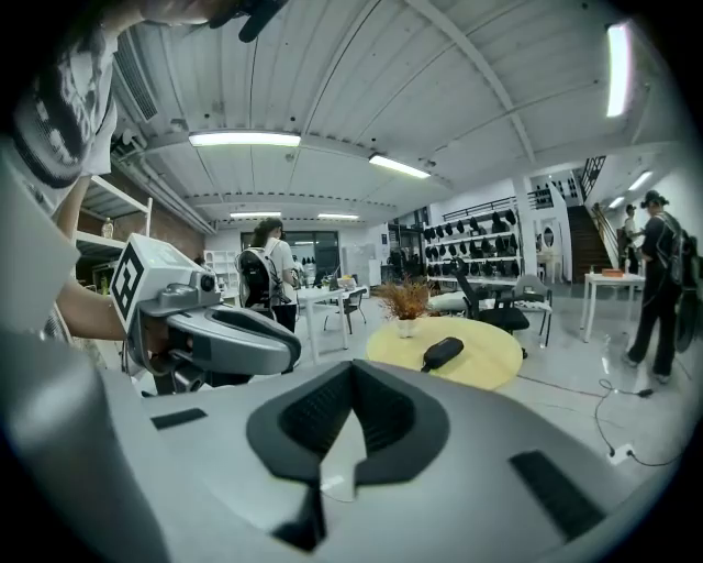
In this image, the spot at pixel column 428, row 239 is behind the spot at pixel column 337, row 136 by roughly 1.62 meters.
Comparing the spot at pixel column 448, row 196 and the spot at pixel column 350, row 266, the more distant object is the spot at pixel column 350, row 266.
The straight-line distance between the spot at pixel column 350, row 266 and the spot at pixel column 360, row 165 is 3.18 meters.
